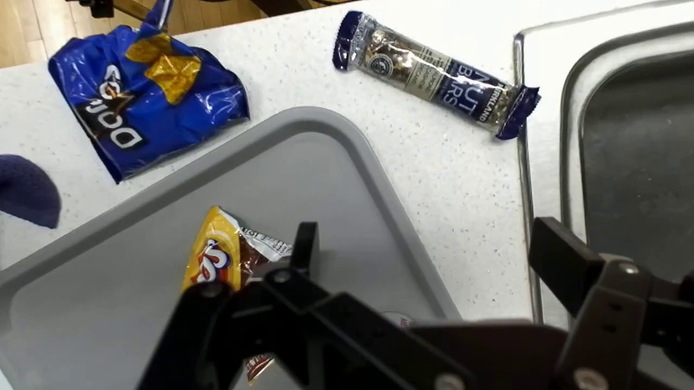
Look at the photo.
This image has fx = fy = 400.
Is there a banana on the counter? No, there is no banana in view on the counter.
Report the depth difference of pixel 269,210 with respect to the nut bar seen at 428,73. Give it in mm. 48 mm.
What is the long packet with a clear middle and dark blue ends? It is a wrapped Kirkland nut bar.
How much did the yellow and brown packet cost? I can't tell from the photo what the packet cost.
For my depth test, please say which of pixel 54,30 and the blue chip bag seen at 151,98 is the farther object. Pixel 54,30.
